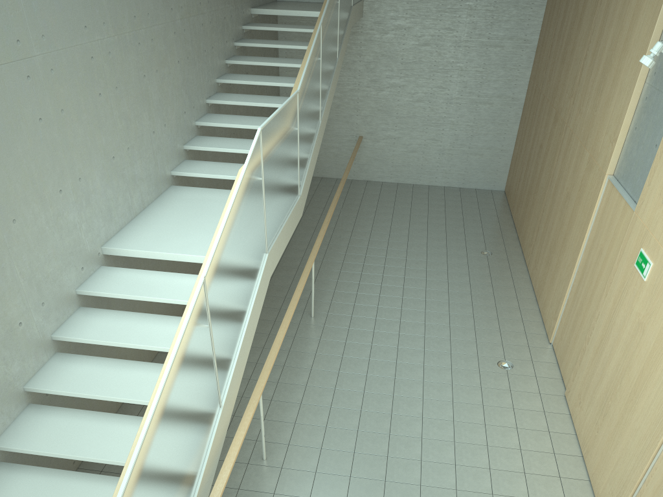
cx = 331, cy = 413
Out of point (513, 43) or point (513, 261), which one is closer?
point (513, 261)

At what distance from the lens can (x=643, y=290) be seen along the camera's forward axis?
4.46 meters

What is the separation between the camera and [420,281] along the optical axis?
813cm

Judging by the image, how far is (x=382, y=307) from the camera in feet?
24.7

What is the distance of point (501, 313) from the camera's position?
7.48 m

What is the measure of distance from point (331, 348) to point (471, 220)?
5.02m

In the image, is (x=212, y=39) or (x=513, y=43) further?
(x=513, y=43)

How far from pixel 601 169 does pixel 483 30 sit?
583 cm

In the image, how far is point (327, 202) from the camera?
34.7 feet

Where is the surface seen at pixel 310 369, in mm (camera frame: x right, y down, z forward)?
(-243, -499, 6351)

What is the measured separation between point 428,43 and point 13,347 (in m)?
9.54

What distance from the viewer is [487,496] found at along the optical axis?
195 inches

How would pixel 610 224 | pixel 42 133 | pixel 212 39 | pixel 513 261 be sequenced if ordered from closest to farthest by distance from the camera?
pixel 42 133, pixel 610 224, pixel 212 39, pixel 513 261

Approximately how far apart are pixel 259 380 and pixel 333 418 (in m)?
1.20

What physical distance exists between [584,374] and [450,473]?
178cm

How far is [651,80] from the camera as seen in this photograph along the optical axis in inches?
194

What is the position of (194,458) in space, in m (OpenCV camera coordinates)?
(-0.89, 0.30, 3.57)

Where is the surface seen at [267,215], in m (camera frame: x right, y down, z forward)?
(-0.55, -1.70, 4.73)

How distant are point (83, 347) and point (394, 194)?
800 centimetres

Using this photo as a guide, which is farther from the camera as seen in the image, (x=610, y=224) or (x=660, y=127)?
(x=610, y=224)

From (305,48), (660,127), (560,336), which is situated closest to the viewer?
(660,127)

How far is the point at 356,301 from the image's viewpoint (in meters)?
7.61

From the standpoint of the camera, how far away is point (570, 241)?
6528 millimetres
